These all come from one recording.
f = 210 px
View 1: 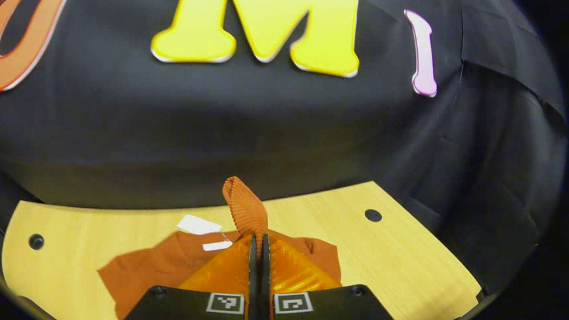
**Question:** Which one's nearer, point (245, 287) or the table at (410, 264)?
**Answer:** point (245, 287)

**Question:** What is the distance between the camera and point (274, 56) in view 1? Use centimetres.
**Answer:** 28.4

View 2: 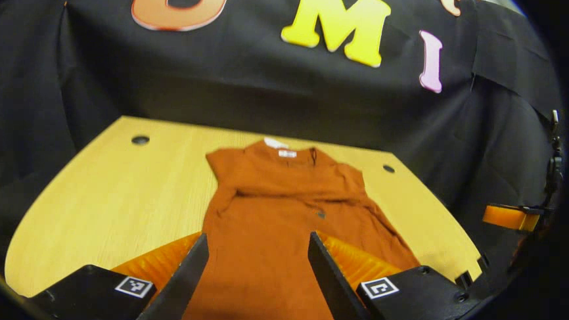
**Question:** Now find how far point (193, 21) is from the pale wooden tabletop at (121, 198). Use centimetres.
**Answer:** 52.1

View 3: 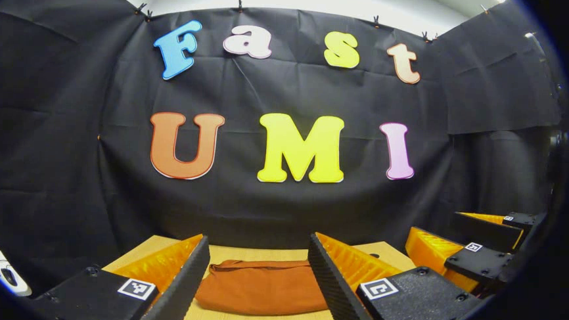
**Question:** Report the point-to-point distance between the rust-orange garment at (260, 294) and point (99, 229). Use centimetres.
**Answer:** 82.6

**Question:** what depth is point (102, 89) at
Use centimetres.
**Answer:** 68.8

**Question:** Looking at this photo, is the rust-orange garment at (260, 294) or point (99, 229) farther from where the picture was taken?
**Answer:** point (99, 229)

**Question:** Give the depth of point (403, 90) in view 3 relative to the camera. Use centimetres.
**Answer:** 83.7

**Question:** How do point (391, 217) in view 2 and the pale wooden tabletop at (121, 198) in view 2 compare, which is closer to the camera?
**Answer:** pale wooden tabletop at (121, 198) in view 2

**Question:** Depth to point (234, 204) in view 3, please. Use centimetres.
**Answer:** 79.1

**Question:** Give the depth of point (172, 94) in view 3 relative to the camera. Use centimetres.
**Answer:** 79.2

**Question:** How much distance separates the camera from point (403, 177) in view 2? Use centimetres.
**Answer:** 69.6

